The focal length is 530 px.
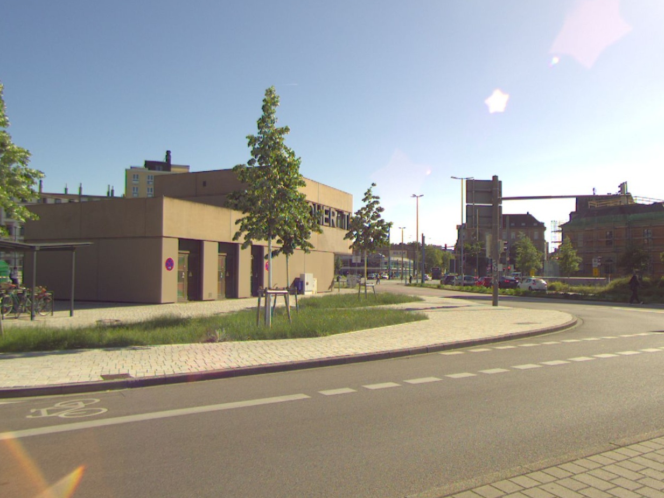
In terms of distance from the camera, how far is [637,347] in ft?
32.5

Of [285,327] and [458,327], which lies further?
[458,327]

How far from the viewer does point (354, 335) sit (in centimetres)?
1145

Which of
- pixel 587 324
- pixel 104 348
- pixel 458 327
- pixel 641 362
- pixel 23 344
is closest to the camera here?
pixel 641 362

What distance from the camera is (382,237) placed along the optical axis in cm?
2654

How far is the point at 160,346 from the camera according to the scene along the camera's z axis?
32.9 feet

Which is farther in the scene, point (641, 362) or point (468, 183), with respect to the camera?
point (468, 183)

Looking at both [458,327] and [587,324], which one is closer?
[458,327]

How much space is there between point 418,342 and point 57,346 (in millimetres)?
7101

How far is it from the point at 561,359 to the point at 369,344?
3.29 meters

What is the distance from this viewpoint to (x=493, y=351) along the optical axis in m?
9.59

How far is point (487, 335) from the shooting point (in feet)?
38.3

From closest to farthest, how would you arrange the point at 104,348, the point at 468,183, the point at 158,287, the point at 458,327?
1. the point at 104,348
2. the point at 458,327
3. the point at 158,287
4. the point at 468,183

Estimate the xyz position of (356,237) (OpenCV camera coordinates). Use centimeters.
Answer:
(124, -58, 2687)

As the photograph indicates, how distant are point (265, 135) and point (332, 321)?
4.90 metres

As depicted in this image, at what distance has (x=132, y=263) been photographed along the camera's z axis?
23.7 meters

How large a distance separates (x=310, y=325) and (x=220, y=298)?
13214 mm

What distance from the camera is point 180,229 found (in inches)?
955

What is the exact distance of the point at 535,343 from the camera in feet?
34.7

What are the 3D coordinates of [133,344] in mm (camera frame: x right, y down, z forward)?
(-3881, 1797, 10349)

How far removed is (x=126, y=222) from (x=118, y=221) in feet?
1.52

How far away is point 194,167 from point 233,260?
8559 millimetres

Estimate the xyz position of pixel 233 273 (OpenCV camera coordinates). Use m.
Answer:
(-5.30, 1.28, 28.44)
